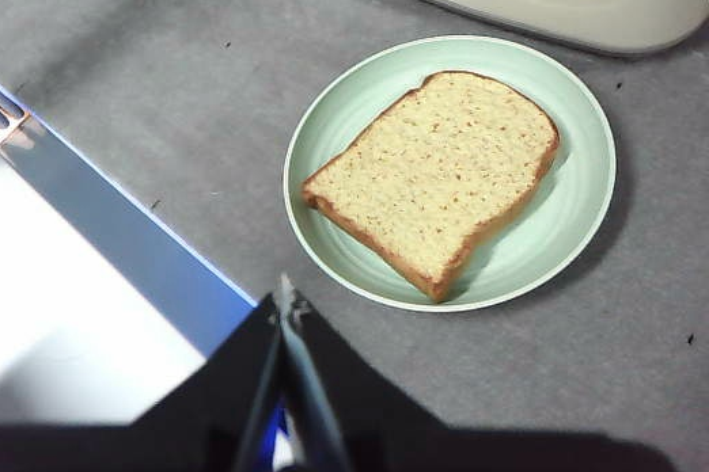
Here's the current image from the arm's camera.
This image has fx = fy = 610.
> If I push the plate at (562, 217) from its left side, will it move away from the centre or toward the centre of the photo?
away from the centre
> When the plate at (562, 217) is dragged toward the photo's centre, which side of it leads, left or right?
left
